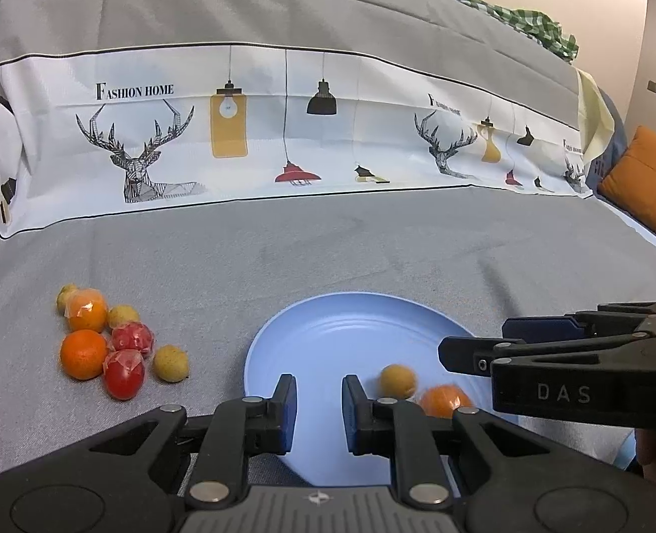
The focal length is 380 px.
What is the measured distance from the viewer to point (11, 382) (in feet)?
0.640

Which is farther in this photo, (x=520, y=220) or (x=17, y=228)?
(x=520, y=220)

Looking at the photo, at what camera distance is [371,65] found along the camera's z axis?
63.5 centimetres

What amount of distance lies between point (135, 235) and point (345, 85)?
45.7cm

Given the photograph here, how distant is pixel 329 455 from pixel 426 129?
2.293 ft

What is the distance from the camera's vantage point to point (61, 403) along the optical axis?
198mm

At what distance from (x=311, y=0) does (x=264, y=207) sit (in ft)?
1.344

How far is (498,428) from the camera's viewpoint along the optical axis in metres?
0.082

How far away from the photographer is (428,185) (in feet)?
2.286

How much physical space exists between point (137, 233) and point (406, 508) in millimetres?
426

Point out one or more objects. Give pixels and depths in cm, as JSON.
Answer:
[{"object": "printed white cloth", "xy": [283, 124], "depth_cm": 61.6}, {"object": "small yellow fruit", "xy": [398, 381], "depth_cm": 24.2}, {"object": "light blue plate", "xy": [333, 339], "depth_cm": 30.0}]

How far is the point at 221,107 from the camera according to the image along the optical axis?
0.562 meters

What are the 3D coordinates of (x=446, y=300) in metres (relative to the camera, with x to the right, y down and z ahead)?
(0.127, 0.035, 0.386)

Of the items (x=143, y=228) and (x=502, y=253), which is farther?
(x=502, y=253)

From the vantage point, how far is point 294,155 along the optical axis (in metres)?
0.642

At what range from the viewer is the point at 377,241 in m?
0.467

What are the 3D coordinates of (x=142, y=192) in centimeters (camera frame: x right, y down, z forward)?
(-27.0, -11.2, 49.3)

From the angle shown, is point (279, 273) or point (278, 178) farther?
point (278, 178)
